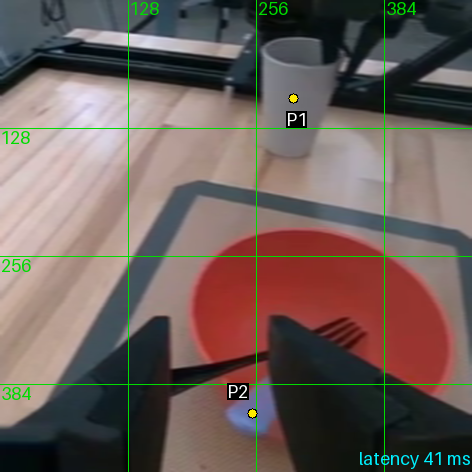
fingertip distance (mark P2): 103 millimetres
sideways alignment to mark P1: 104 millimetres right
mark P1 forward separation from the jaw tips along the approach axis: 401 millimetres
